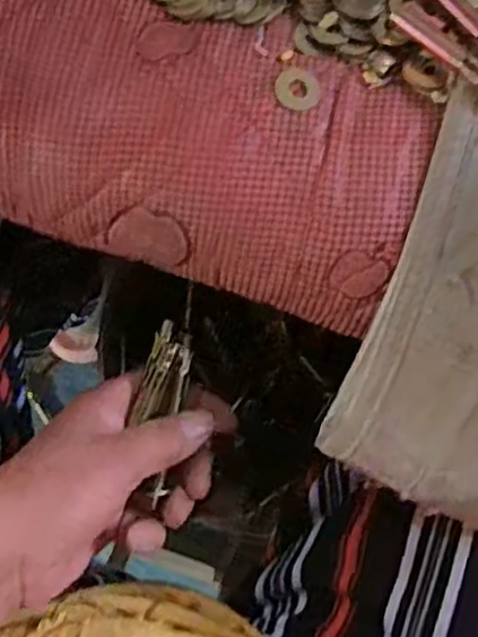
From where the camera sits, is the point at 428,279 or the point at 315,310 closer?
the point at 428,279

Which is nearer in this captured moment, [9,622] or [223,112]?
[223,112]

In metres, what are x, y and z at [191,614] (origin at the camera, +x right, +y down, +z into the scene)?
(-0.022, 0.134, 0.360)

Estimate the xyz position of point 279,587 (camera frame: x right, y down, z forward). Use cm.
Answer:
(2.1, 13.5, 39.7)

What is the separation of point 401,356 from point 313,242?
60 millimetres

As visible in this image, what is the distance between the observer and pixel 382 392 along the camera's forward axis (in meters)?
0.310

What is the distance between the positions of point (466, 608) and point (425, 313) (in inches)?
5.80

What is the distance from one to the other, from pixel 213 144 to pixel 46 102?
2.78 inches

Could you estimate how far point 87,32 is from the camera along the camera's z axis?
0.282 meters

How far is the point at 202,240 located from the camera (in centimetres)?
30.0

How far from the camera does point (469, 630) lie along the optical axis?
35.0cm

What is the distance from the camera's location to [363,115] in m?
0.291

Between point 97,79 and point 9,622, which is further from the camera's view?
point 9,622

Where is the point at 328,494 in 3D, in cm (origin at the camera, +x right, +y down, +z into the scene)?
(4.8, 9.1, 40.6)

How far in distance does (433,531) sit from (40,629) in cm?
18.2

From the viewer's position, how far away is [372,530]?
37.4 cm

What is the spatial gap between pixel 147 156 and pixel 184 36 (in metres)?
0.056

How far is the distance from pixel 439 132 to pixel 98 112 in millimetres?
142

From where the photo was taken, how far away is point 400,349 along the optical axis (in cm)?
30.0

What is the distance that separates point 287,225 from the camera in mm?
292

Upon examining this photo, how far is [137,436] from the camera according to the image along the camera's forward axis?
336 millimetres
